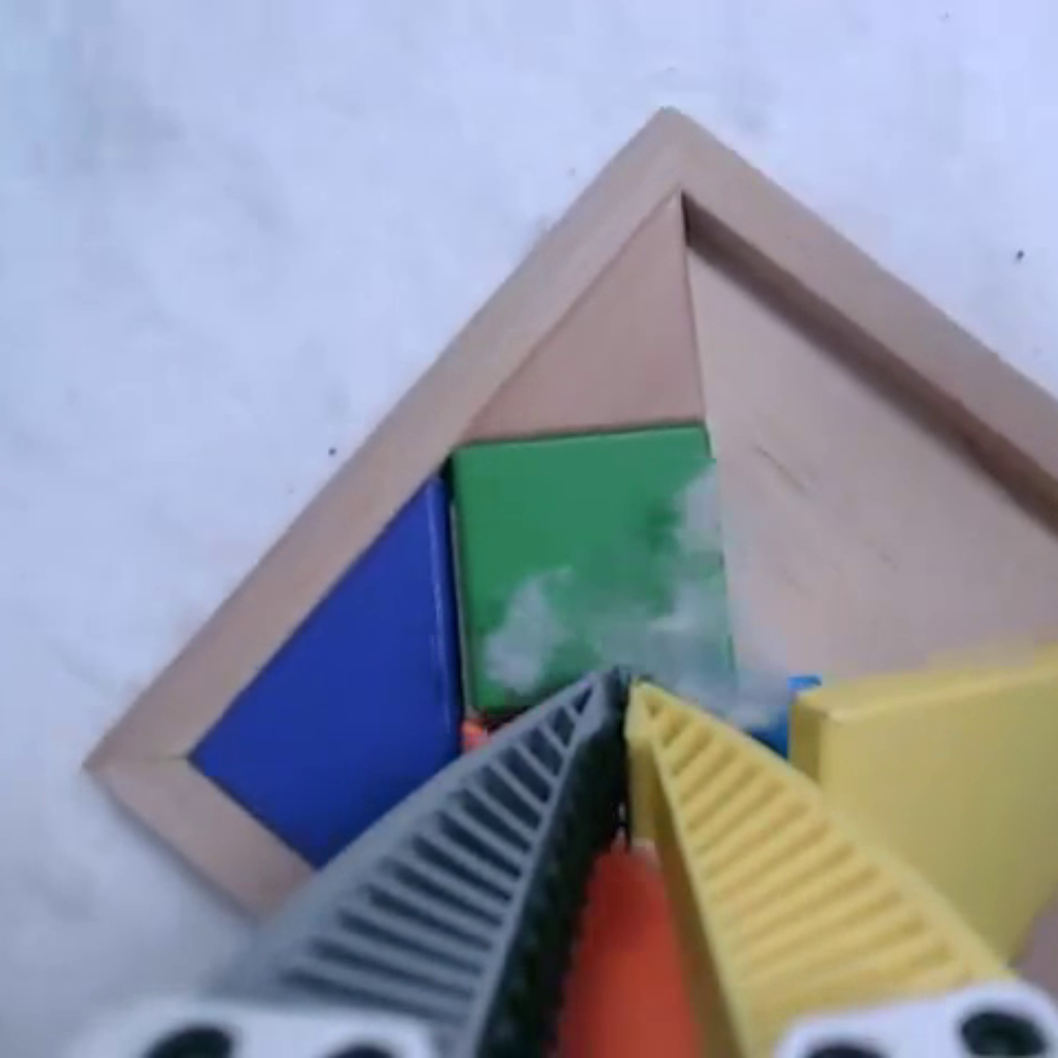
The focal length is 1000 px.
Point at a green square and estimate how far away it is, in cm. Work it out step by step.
Position in the image: (589, 563)
Opposite edges: (459, 582), (720, 556)
Apparent span = √((720 - 459)² + (582 - 556)²) = 262 px
Actual span ≈ 3.4 cm
Depth = focal length · actual span / apparent span = 1000 · 3.4 / 262 = 13.0 cm
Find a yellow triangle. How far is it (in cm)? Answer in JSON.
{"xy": [992, 772], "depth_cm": 12.5}
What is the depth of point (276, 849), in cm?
12.4
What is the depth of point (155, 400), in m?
0.132
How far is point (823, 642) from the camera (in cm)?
13.5
